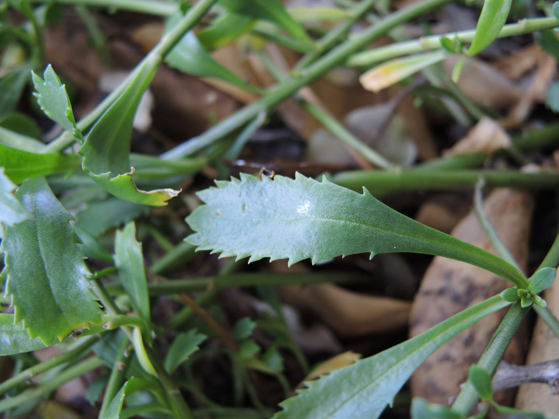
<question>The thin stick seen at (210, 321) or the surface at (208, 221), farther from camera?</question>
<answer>Depth comparison of the thin stick seen at (210, 321) and the surface at (208, 221): the farther is the thin stick seen at (210, 321).</answer>
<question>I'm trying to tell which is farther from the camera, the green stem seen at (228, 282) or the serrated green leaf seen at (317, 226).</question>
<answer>Checking the green stem seen at (228, 282) against the serrated green leaf seen at (317, 226), the farther from the camera turns out to be the green stem.</answer>
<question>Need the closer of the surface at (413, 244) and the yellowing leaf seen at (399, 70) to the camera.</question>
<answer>Looking at the surface at (413, 244) and the yellowing leaf seen at (399, 70), the camera sits closer to the surface at (413, 244).</answer>
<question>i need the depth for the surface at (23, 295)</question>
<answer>Looking through the camera, the surface at (23, 295) is about 129 mm away.</answer>
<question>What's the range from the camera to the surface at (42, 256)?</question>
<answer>The range from the camera to the surface at (42, 256) is 133 mm.</answer>
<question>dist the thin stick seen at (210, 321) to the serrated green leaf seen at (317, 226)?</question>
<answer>The real-world distance between the thin stick seen at (210, 321) and the serrated green leaf seen at (317, 226) is approximately 60 mm.</answer>
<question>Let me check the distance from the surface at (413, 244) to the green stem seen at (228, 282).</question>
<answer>The 3D distance between the surface at (413, 244) and the green stem seen at (228, 282) comes to 64 mm.</answer>
